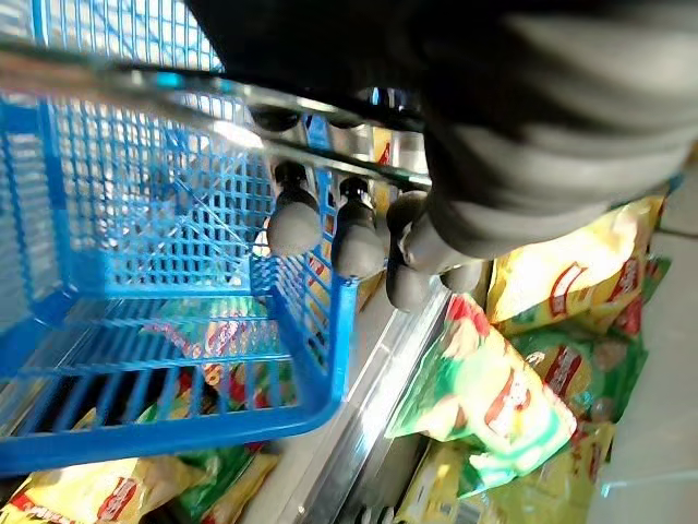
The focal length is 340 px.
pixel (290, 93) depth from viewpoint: 0.084 m
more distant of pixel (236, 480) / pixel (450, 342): pixel (236, 480)
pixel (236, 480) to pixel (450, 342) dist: 0.426 m
